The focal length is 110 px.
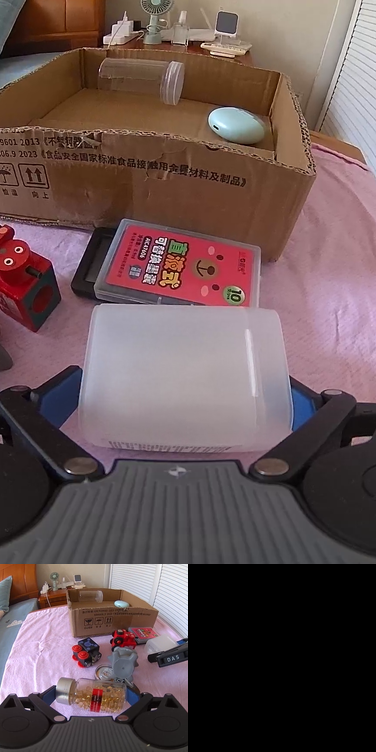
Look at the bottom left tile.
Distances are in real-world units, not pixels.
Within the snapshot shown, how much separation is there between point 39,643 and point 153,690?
0.917ft

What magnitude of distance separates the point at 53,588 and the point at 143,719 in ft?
3.925

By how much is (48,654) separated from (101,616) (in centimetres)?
14.4

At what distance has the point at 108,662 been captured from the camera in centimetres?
21.6

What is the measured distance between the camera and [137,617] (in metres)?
0.256

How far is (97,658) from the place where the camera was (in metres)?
0.207

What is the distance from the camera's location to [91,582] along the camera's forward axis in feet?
3.585

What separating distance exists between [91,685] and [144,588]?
0.874 metres

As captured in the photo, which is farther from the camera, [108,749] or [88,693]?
[88,693]

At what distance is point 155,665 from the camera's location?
0.214m

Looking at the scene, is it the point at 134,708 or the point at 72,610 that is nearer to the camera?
the point at 134,708

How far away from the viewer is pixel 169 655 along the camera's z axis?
13.5cm

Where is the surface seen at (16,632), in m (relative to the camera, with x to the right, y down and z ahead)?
(-0.392, -0.134, 0.437)

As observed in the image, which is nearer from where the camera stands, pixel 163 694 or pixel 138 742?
pixel 138 742

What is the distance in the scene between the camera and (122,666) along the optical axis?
154 millimetres

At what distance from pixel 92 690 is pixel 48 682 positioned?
0.101m

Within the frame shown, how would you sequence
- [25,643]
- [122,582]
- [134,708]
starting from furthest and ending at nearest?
[122,582]
[25,643]
[134,708]

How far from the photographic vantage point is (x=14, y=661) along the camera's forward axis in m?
0.207

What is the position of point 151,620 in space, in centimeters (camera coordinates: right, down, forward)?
(17.2, -11.2, 27.4)

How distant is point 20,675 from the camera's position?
0.184m

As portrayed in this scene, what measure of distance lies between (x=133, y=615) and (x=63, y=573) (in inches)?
45.70

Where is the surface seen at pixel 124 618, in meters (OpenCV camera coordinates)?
(0.076, -0.098, 0.250)

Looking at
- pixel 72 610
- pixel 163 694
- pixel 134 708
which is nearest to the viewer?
pixel 134 708
